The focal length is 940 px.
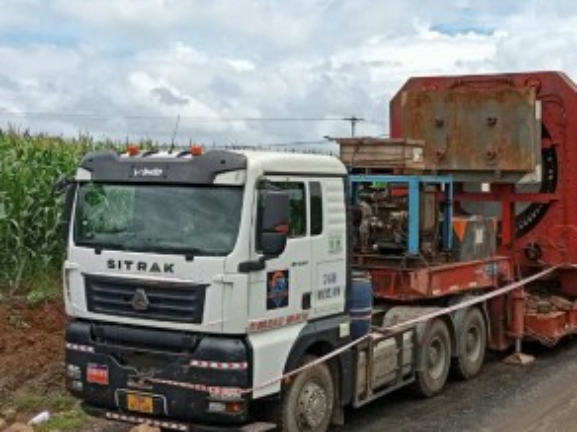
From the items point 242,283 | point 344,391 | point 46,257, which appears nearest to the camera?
point 242,283

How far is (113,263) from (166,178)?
883mm

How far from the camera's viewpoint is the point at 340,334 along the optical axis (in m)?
9.08

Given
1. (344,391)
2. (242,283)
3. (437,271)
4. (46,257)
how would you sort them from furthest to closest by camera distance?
(46,257) > (437,271) > (344,391) > (242,283)

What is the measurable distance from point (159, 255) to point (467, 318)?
4.89 m

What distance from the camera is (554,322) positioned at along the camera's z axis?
12.7 metres

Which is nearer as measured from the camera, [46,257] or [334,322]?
[334,322]

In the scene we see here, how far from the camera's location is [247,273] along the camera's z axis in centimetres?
783

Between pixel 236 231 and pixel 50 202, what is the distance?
5.83 meters

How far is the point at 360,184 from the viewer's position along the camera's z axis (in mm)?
11372

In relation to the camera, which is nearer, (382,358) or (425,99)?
(382,358)

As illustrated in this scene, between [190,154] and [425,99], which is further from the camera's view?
[425,99]

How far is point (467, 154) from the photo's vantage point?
1299 centimetres

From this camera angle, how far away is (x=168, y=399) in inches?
314

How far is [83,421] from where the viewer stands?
31.6ft

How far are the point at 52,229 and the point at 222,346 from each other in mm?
5872

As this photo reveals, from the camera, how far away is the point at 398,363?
32.9 feet

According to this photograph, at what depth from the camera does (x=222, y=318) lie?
778cm

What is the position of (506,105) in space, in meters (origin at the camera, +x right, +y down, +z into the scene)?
(2.96, -1.50, 12.63)

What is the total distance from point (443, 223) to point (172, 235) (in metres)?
4.65

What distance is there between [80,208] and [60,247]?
186 inches

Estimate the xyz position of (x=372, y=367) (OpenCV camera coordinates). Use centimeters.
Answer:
(85, 154, 951)

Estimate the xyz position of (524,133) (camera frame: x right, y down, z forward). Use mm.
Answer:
(3177, -1117, 12529)
